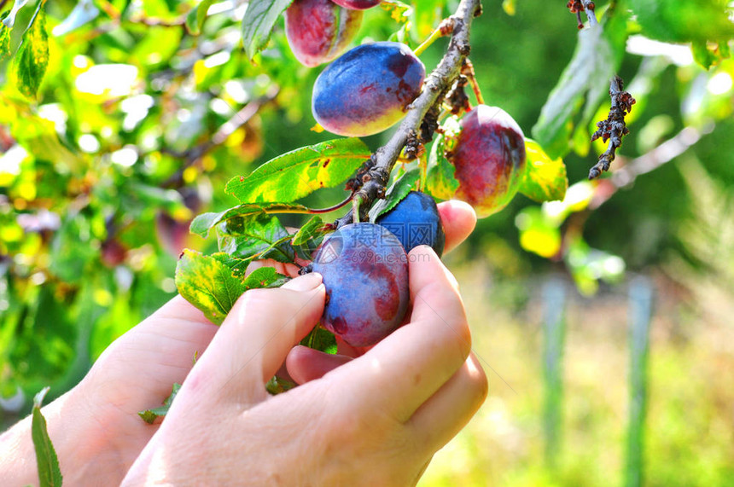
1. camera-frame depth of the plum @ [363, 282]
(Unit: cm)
Somewhere near 33.5 centimeters.
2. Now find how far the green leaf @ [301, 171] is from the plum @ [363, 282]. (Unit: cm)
Roughly 7.2 centimeters in a straight line.
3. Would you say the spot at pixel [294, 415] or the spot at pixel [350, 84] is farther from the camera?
Looks like the spot at pixel [350, 84].
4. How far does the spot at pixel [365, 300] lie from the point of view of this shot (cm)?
33.5 centimeters or so.
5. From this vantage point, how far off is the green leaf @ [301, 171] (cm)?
Close to 38.5 centimeters.
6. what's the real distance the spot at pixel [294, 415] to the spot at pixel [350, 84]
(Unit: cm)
Somewhere around 14.4 centimeters.
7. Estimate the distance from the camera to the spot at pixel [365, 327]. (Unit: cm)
Roughly 33.9 centimeters.
